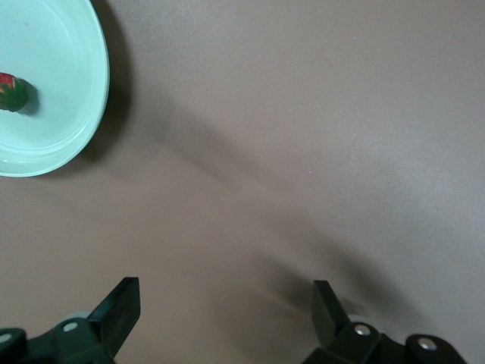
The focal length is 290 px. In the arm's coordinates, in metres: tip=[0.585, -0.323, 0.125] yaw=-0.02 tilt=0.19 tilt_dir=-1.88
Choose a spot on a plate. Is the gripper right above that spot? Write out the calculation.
Plate: pixel (53, 45)
Where the gripper would land: (241, 213)
Gap right in the image ≈ -0.160 m
Gap up in the image ≈ 0.156 m
Image right, in the arm's axes = (cos(yaw), sin(yaw)) = (cos(-0.02), sin(-0.02)) = (1.000, -0.020)
Image up, in the arm's axes = (-sin(yaw), cos(yaw)) = (0.020, 1.000)
Move = gap right × image right + gap up × image up = -0.160 × (1.000, -0.020) + 0.156 × (0.020, 1.000) = (-0.157, 0.159) m
Goal = tip + move = (0.585, -0.323) + (-0.157, 0.159) = (0.428, -0.164) m
Distance to move = √((-0.157)² + 0.159²) = 0.223 m
Lined up (within 0.02 m)? 0.223 ≥ 0.02, so no
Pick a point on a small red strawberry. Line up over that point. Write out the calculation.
Small red strawberry: pixel (14, 96)
Where the gripper would land: (241, 213)
Gap right in the image ≈ -0.190 m
Gap up in the image ≈ 0.113 m
Image right, in the arm's axes = (cos(yaw), sin(yaw)) = (cos(-0.02), sin(-0.02)) = (1.000, -0.020)
Image up, in the arm's axes = (-sin(yaw), cos(yaw)) = (0.020, 1.000)
Move = gap right × image right + gap up × image up = -0.190 × (1.000, -0.020) + 0.113 × (0.020, 1.000) = (-0.188, 0.117) m
Goal = tip + move = (0.585, -0.323) + (-0.188, 0.117) = (0.397, -0.206) m
Distance to move = √((-0.188)² + 0.117²) = 0.221 m
Lined up before the move (within 0.02 m)? 0.221 ≥ 0.02, so no
